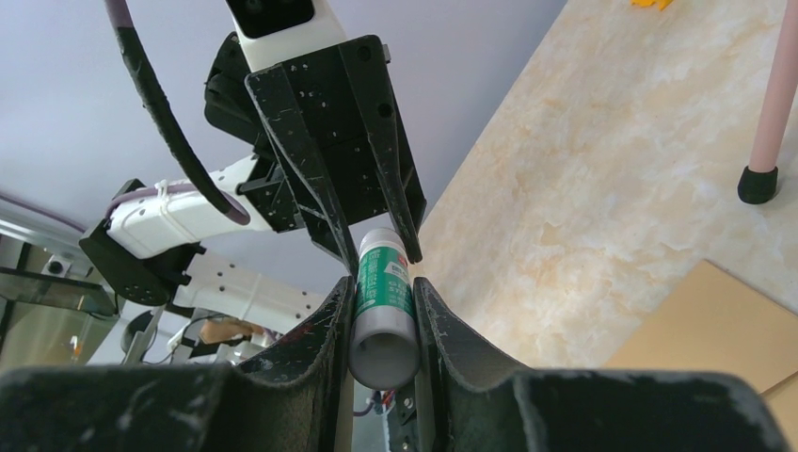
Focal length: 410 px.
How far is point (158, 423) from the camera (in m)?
0.03
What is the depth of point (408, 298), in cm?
12.0
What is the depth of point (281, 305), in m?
0.53
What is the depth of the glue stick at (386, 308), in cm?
11.5
